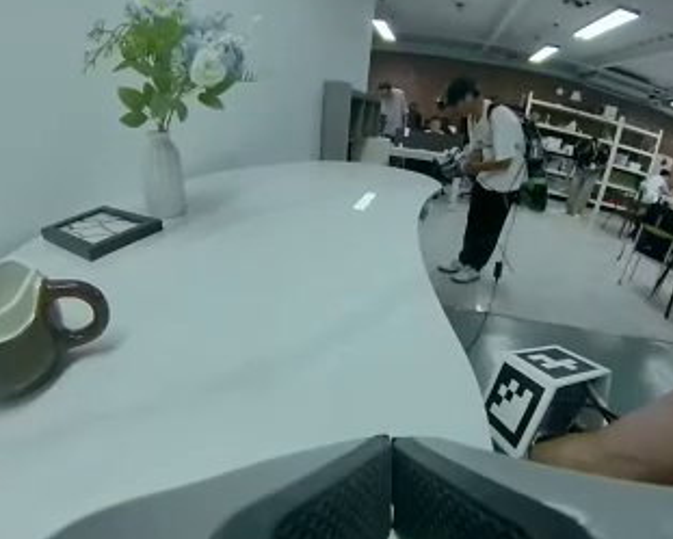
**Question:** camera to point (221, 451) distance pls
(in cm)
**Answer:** The depth of point (221, 451) is 16.7cm.

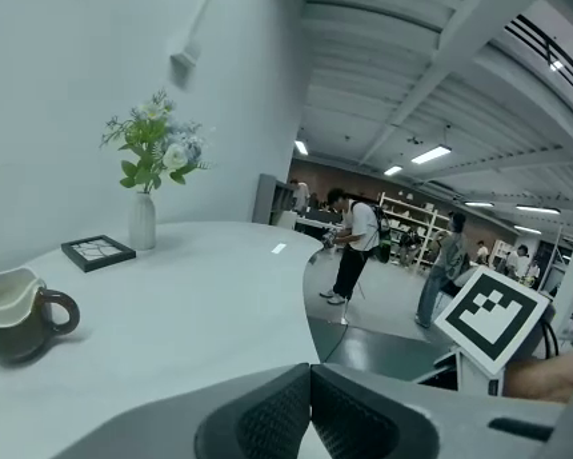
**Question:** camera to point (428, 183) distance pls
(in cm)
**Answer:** The depth of point (428, 183) is 448.4cm.

